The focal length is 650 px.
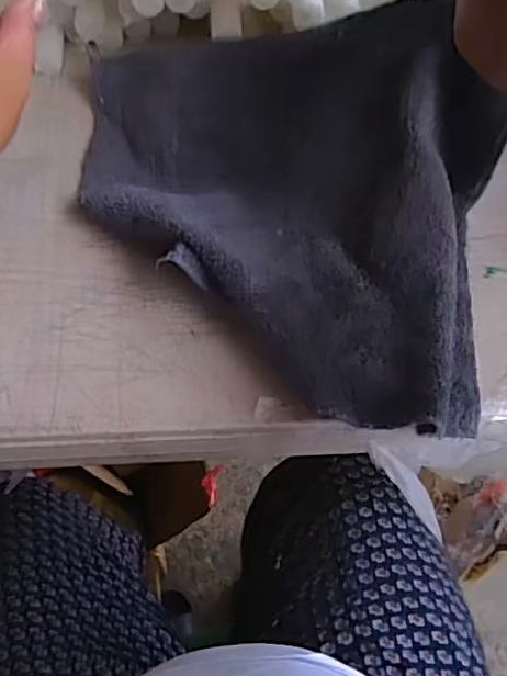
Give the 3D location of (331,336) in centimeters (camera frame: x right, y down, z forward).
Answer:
(4.9, 0.0, 41.2)

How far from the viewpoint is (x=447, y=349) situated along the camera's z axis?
1.333 ft

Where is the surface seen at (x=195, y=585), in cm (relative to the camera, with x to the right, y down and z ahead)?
(-9.6, 41.3, 103.3)

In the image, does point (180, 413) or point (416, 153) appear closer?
point (180, 413)

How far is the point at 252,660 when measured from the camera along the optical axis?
0.399 metres

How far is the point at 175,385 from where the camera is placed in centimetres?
39.7

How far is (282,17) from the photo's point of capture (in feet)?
1.729

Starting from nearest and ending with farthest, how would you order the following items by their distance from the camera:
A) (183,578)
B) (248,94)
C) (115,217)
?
(115,217)
(248,94)
(183,578)

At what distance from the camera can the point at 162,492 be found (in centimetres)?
83.8

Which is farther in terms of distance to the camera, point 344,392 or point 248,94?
point 248,94

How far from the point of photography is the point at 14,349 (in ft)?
1.313

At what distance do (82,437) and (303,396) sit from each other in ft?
0.443

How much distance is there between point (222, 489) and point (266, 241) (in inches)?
30.31

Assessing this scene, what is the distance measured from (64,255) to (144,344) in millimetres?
88

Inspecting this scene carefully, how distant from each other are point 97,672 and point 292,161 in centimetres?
38.7

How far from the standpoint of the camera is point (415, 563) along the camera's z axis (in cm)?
49.3

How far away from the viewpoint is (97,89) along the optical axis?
512 millimetres

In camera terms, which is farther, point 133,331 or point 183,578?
point 183,578

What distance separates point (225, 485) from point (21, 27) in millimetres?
905

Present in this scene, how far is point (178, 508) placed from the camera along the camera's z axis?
0.823 metres

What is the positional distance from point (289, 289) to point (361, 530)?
0.219m

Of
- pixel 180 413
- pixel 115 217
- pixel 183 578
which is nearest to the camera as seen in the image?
pixel 180 413

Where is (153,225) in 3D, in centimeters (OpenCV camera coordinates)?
(-6.4, -6.9, 41.6)
